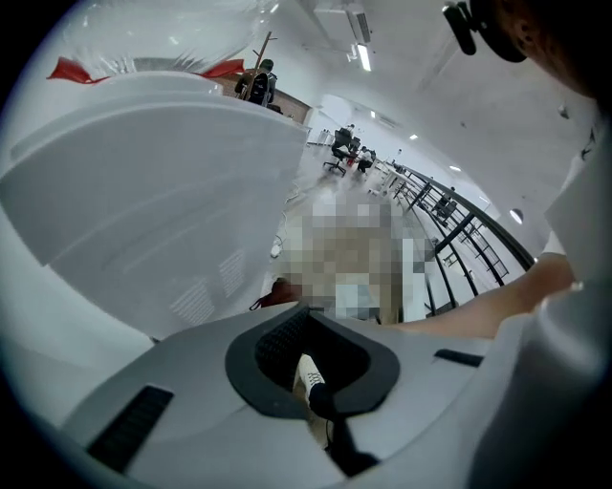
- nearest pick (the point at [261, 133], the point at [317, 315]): point at [317, 315]
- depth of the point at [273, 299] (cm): 28
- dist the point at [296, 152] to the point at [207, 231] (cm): 16
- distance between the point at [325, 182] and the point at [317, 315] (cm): 269
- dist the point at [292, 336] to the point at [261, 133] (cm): 17
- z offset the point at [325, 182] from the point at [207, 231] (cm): 237
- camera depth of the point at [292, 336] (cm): 8
